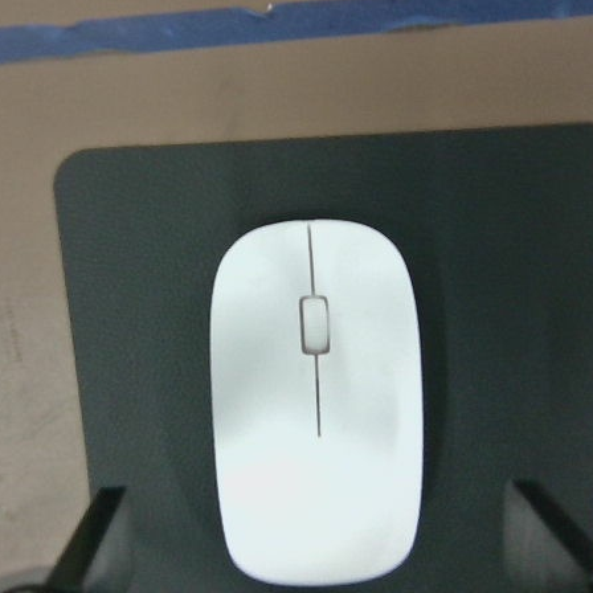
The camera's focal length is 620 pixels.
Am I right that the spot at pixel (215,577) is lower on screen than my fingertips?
yes
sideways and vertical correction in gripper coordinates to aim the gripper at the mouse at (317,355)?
right by 0.1 centimetres, up by 3.5 centimetres
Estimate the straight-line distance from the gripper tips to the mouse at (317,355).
3.7 centimetres
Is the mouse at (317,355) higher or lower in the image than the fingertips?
higher
